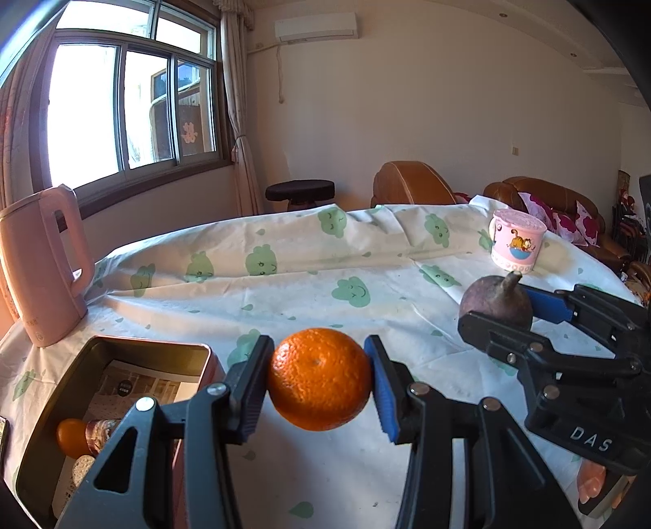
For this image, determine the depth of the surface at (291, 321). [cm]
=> 25.3 cm
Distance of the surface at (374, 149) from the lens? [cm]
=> 213.5 cm
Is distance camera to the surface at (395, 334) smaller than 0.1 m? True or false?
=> false
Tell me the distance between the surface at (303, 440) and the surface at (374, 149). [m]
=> 2.469 m
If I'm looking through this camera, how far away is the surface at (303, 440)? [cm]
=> 14.2 cm
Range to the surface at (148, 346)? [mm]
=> 167 mm
